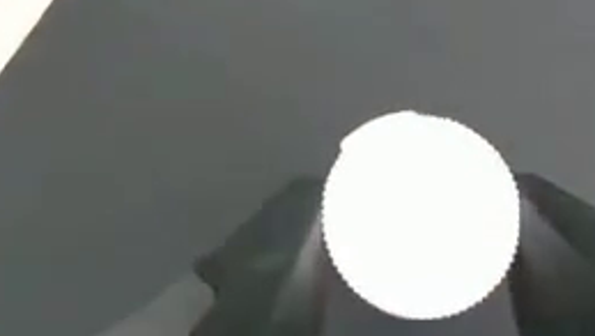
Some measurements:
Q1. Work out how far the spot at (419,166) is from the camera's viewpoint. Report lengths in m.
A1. I'd say 0.100 metres.

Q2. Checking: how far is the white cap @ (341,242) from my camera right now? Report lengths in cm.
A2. 10.0 centimetres or so.

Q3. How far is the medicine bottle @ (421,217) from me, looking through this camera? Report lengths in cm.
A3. The depth is 9.9 centimetres.

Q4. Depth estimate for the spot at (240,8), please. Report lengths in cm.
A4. Maybe 17.4 centimetres.

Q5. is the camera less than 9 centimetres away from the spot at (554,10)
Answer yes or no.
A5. No.

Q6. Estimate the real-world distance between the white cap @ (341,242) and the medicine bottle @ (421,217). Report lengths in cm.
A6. The distance is about 1.1 centimetres.

